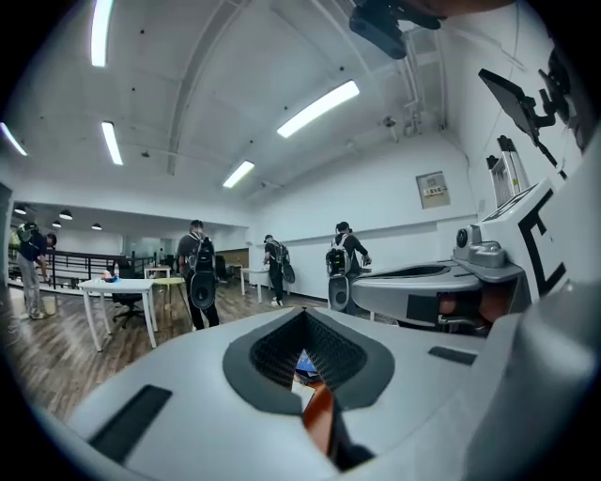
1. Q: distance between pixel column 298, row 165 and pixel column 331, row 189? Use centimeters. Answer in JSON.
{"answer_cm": 107}
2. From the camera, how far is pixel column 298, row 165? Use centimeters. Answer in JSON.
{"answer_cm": 327}
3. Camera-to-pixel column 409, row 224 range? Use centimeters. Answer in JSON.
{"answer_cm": 203}
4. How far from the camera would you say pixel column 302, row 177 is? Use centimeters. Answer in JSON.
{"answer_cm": 353}
